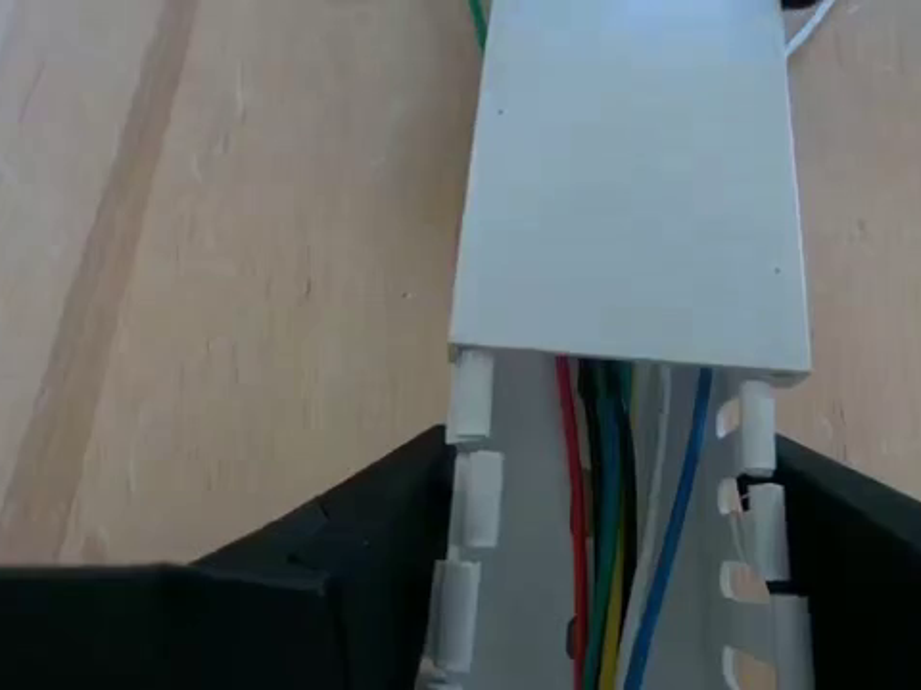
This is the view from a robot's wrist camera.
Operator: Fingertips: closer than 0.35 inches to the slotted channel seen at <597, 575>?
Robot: nope
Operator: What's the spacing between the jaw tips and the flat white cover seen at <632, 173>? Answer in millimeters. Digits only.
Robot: 49
